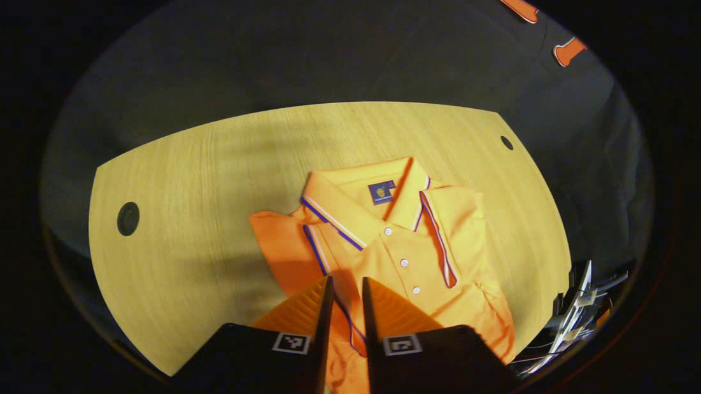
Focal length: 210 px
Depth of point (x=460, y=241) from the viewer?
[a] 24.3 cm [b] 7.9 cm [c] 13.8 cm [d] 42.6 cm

[a]

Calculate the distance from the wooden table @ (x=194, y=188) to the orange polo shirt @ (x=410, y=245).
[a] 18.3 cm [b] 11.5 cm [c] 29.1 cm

[c]

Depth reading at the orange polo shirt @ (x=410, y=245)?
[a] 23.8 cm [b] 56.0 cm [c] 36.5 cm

[a]

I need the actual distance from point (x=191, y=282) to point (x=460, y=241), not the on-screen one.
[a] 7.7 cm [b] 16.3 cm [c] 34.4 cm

[c]

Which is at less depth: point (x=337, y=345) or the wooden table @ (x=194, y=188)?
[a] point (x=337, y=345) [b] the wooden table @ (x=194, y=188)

[a]

